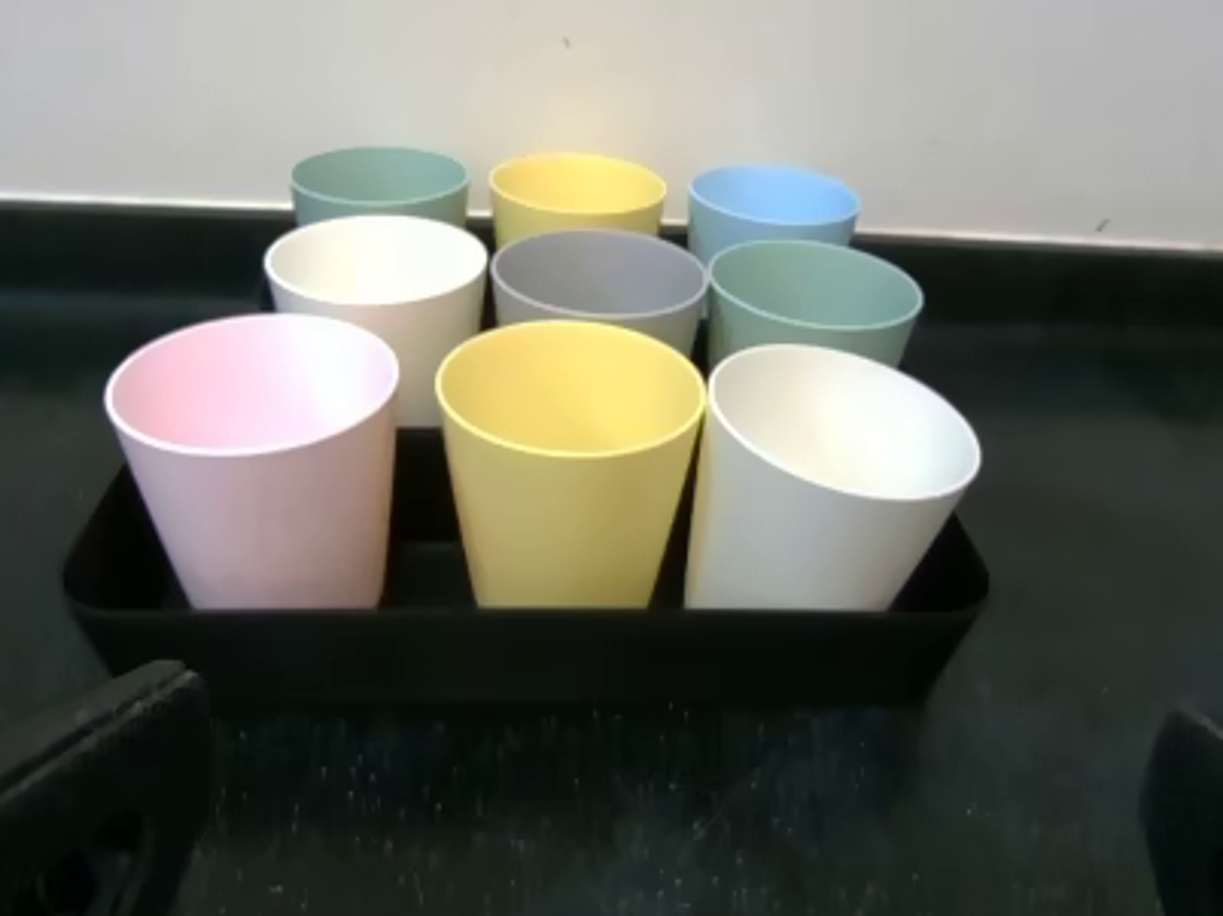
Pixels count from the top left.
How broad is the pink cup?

66 millimetres

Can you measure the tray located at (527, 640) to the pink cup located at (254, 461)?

85 millimetres

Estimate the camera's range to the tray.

267 millimetres

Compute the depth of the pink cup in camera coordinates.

235 millimetres

